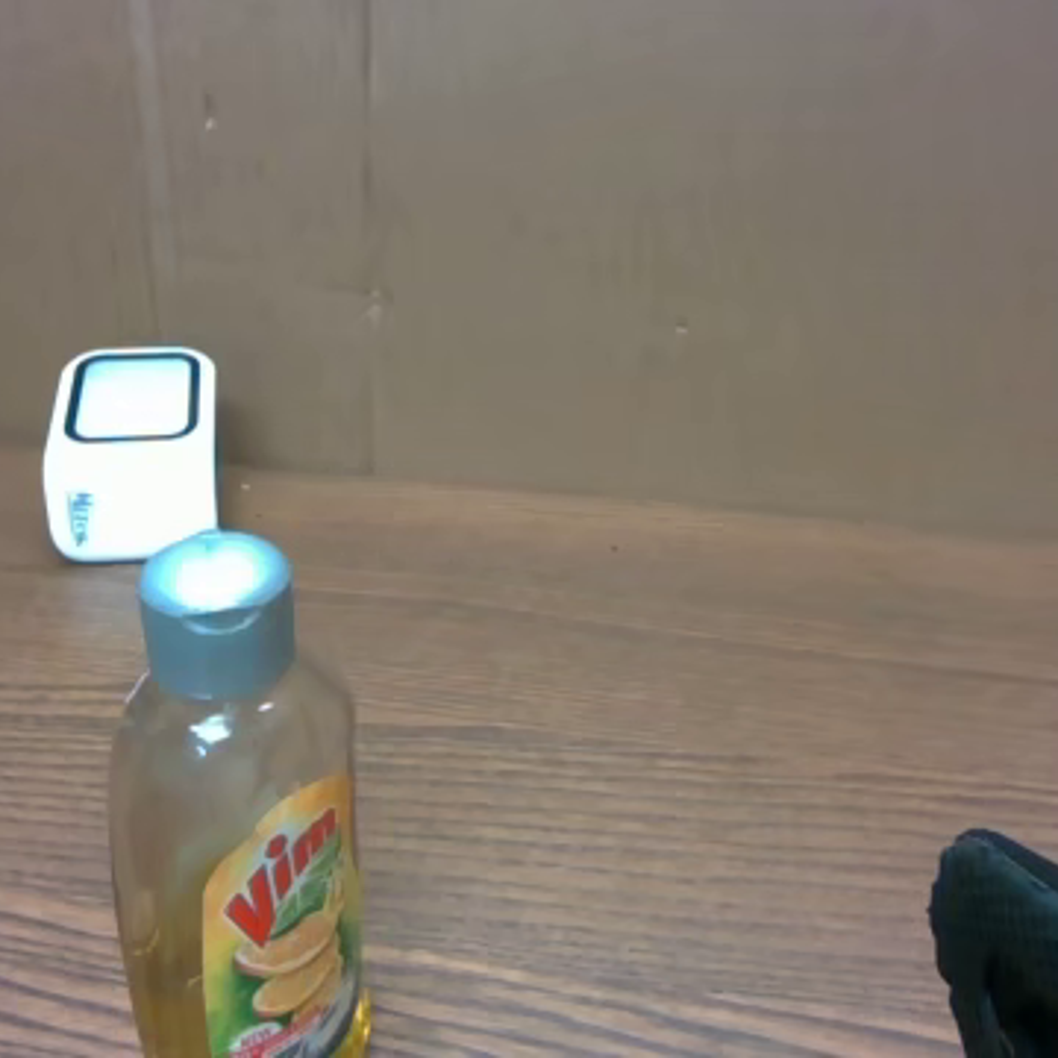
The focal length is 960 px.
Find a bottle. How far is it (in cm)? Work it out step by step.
Position in the image: (230, 762)
Endpoints: (109, 803), (349, 791)
Size in the image = √((349 − 109)² + (803 − 791)²) = 240 px
Actual size ≈ 5.2 cm
Distance = focal length × actual size ÷ size in the image = 960 × 5.2 ÷ 240 = 20.8 cm
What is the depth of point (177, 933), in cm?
20.9
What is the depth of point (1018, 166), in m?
0.512
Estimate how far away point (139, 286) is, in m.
0.627
